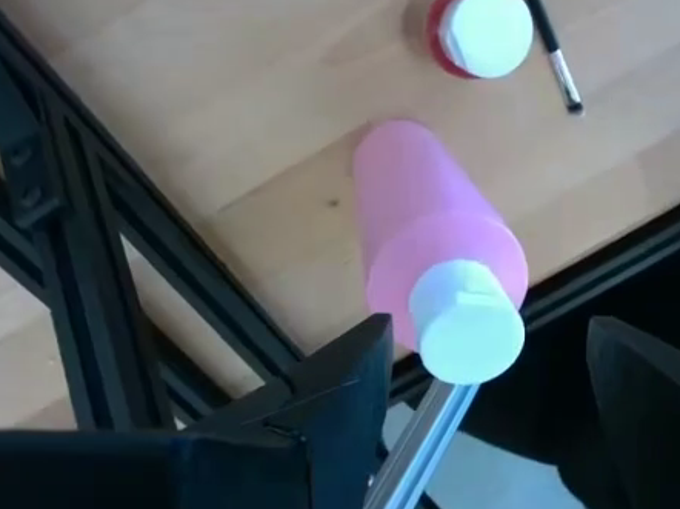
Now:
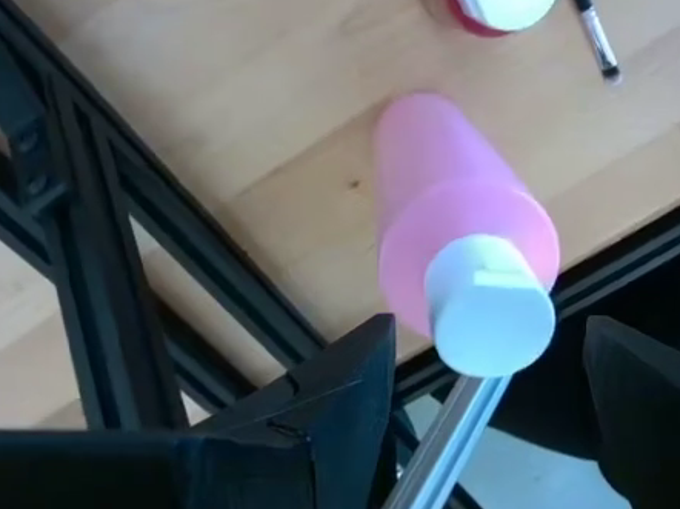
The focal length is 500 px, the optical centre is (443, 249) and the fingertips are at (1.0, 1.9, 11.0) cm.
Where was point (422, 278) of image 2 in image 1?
[407, 297]
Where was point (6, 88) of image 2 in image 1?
[2, 105]
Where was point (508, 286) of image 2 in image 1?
[485, 306]
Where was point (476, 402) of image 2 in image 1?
[447, 408]
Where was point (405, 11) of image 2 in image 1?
[389, 45]
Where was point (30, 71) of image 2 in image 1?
[25, 89]
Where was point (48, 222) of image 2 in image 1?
[39, 235]
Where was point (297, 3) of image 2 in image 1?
[287, 33]
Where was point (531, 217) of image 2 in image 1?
[504, 244]
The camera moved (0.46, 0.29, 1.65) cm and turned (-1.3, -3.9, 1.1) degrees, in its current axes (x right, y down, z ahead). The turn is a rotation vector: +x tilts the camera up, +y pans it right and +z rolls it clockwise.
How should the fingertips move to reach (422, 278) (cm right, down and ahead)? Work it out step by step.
In image 1: (407, 297)
Lens distortion: small
Without the rotation = (407, 297) rotated by (1.3, 3.9, -1.1) degrees = (442, 286)
Disparity in x = 442 - 422 = 20 px
Pixels from centre = 442 - 443 = -1 px
Depth = (focal length · move right - pixels from centre · move ahead) / disparity = (500 · 0.46 - (-1) · 1.65) / 20 = (230 - (-1.65)) / 20 = 231.65 / 20 = 11.6 cm
Right of the camera = (x - centre x) · depth / focal length = (422 - 443) · 11.6 / 500 = -0.5 cm
Down from the camera = (y - centre y) · depth / focal length = (278 - 249) · 11.6 / 500 = 0.7 cm
Offset = (right, down, depth) - fingertips = (-0.5, 0.7, 11.6) - (1.0, 1.9, 11.0) = (-1.5, -1.2, 0.6) cm
If I closed now, would that point be between the fingertips? maybe
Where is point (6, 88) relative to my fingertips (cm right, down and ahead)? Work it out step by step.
In image 1: (2, 105)
Lens distortion: small
Without the rotation = (2, 105) rotated by (1.3, 3.9, -1.1) degrees = (54, 109)
Disparity in x = 54 - 6 = 48 px
Pixels from centre = 54 - 443 = -389 px
Depth = (focal length · move right - pixels from centre · move ahead) / disparity = (500 · 0.46 - (-389) · 1.65) / 48 = (230 - (-641.85)) / 48 = 871.85 / 48 = 18.2 cm
Right of the camera ≈ -16.1 cm
Down from the camera ≈ -5.9 cm
Offset = (right, down, depth) - fingertips = (-16.1, -5.9, 18.2) - (1.0, 1.9, 11.0) = (-17.1, -7.8, 7.2) cm
If I closed now, would that point be between the fingertips? no
